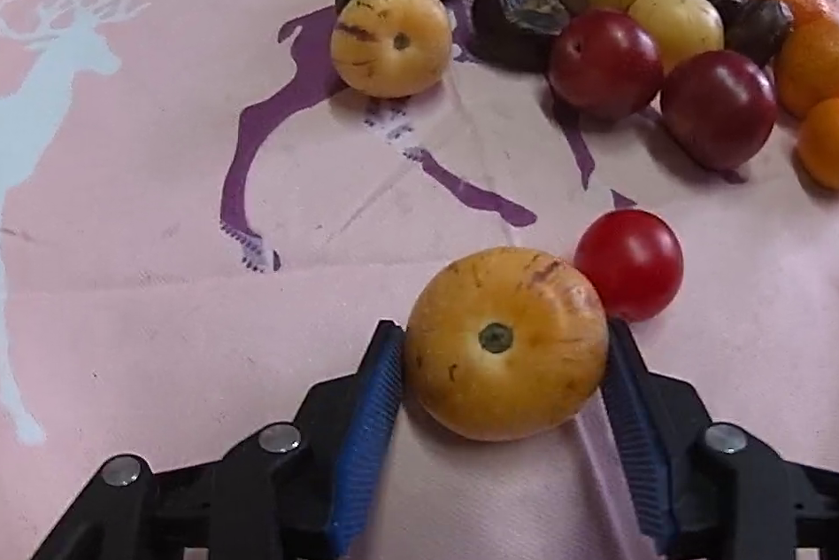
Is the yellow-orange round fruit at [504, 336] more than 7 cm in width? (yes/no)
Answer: No
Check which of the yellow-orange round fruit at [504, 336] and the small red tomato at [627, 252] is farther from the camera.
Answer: small red tomato
